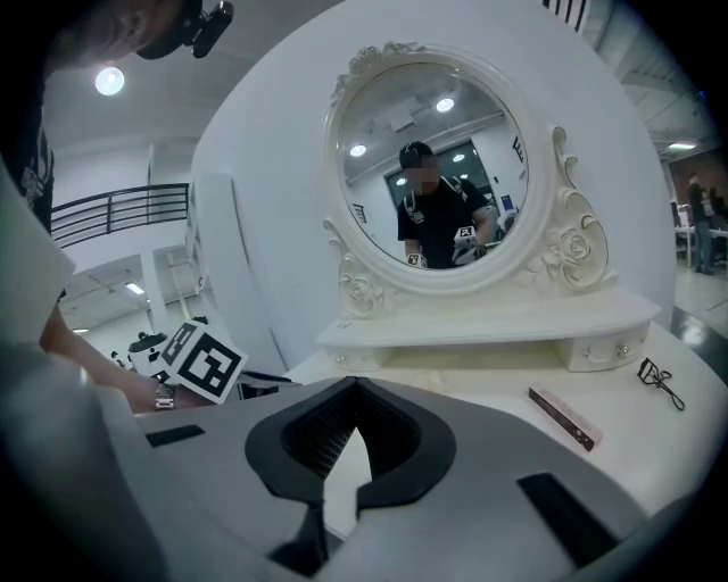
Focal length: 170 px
What's farther from the viewpoint: the spot at (328,138) or the spot at (507,347)?
The spot at (328,138)

Need depth of the spot at (460,204) from the camera. (in centimeters)
Around 32.7 cm

Can you tell how far the spot at (480,285) is from the camera in centimeters?
Around 30.8 cm

Measure how much further back the spot at (341,144) is relative to the spot at (516,326). (in centimeters)
Around 19.0 cm

Work out how far the spot at (332,163) is from the camera's viewpoint. (in centimeters)
Around 42.9 cm

Taking depth into account, what's the distance between the spot at (332,163) and the spot at (460,204) in centimeters?
Around 36.7 cm

